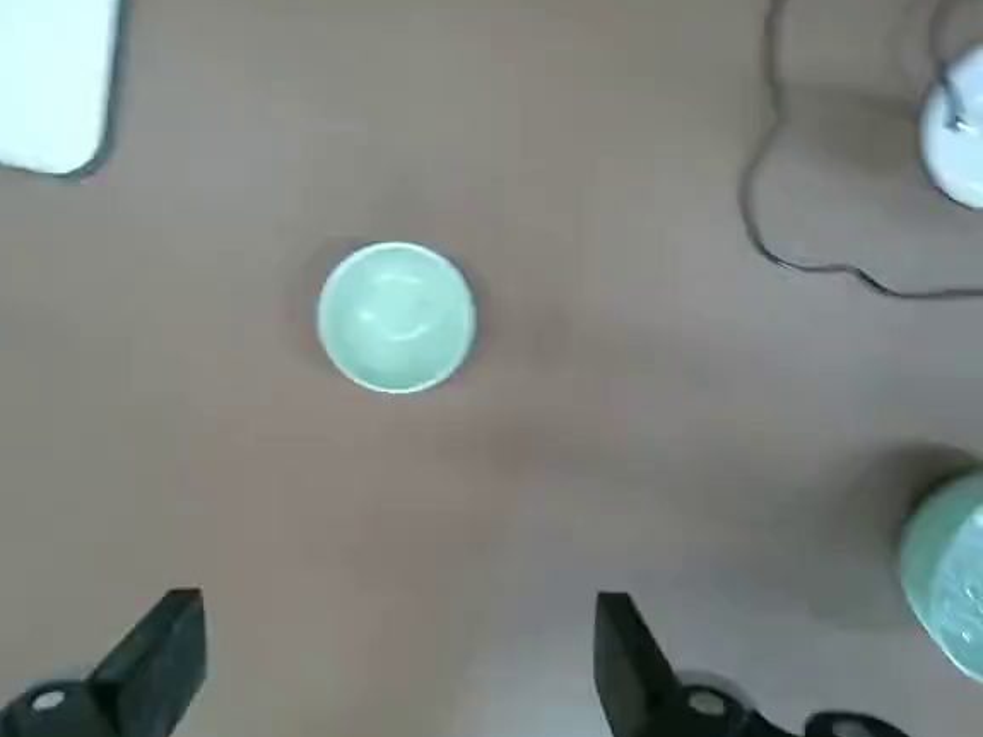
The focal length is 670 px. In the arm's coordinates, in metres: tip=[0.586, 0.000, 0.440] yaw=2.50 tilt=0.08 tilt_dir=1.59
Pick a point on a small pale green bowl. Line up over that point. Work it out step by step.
Small pale green bowl: pixel (395, 301)
Where the gripper would land: (413, 353)
Error right in the picture: about -0.015 m
Error up in the picture: about 0.043 m
Picture right, in the arm's axes = (cos(yaw), sin(yaw)) = (cos(2.50), sin(2.50)) = (-0.801, 0.598)
Picture up, in the arm's axes = (-sin(yaw), cos(yaw)) = (-0.598, -0.801)
Move = error right * picture right + error up * picture up = -0.015 * (-0.801, 0.598) + 0.043 * (-0.598, -0.801) = (-0.014, -0.043) m
New position = tip + move = (0.586, 0.000) + (-0.014, -0.043) = (0.572, -0.043) m
Distance to move = sqrt((-0.014)^2 + (-0.043)^2) = 0.045 m
Lined up already (within 0.02 m)? 0.045 >= 0.02, so no
